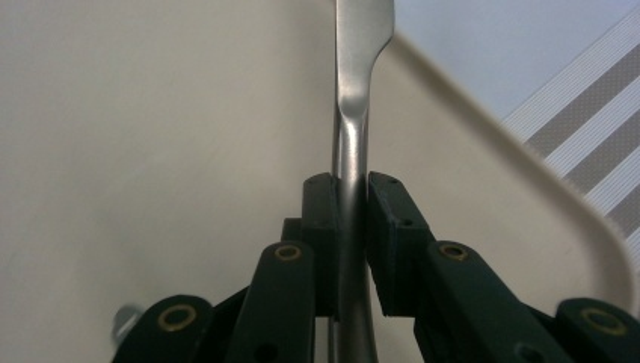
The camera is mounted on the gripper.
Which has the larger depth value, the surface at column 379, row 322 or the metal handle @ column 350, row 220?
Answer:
The surface at column 379, row 322.
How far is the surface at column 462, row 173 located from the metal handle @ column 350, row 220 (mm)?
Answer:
Around 80 mm.
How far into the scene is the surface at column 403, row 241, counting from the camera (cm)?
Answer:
Around 7.4 cm.
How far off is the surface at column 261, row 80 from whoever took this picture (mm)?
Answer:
Around 172 mm.
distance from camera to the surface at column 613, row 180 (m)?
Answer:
Around 0.146 m.
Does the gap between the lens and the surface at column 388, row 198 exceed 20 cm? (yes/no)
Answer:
No.
